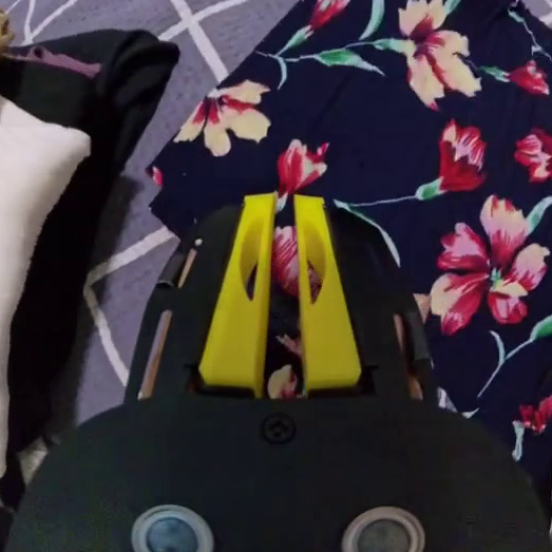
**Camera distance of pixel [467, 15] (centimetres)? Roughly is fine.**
15 centimetres

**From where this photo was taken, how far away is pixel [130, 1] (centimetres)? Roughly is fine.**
19 centimetres

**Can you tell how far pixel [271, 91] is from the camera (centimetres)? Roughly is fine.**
18 centimetres

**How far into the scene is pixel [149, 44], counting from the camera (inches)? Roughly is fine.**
7 inches

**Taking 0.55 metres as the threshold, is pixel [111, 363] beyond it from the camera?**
no

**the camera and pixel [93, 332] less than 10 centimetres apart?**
no

